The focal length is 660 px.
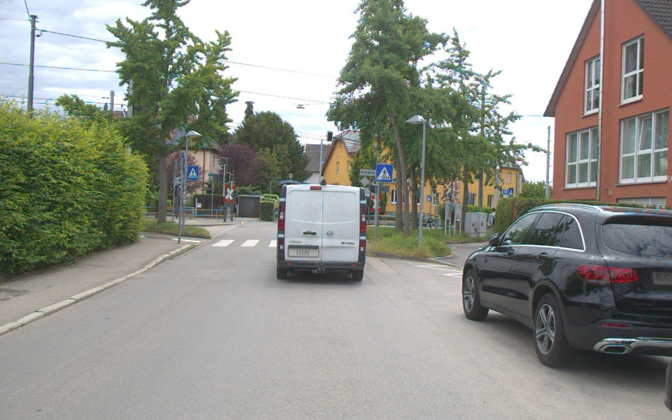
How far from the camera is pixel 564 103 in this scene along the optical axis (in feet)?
92.3

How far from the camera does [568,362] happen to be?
262 inches

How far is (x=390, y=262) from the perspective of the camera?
19098mm

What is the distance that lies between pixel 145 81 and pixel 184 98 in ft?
8.00

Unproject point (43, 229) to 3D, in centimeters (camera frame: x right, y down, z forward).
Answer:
(-602, 37, 1381)

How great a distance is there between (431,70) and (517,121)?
7129 millimetres

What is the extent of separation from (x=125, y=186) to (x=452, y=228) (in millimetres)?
23111

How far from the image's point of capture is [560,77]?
27732mm

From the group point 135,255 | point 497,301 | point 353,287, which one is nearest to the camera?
point 497,301

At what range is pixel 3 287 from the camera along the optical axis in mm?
11469

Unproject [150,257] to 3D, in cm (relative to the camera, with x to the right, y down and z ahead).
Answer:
(-483, 118, 1739)

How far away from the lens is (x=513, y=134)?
4052 cm

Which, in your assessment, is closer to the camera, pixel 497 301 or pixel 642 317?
pixel 642 317

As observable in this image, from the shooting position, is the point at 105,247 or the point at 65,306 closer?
the point at 65,306

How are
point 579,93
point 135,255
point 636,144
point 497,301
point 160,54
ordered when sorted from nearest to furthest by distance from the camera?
point 497,301, point 135,255, point 636,144, point 579,93, point 160,54

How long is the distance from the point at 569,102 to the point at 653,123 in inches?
244

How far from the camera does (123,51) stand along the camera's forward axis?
29467 millimetres

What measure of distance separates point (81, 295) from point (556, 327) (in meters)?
7.75

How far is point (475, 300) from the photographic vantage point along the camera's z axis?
968cm

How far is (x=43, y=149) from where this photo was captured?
13668 mm

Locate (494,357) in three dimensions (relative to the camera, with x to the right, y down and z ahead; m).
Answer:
(1.69, 1.50, 7.03)

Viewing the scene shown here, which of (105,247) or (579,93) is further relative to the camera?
(579,93)

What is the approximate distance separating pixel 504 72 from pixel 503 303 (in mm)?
32563
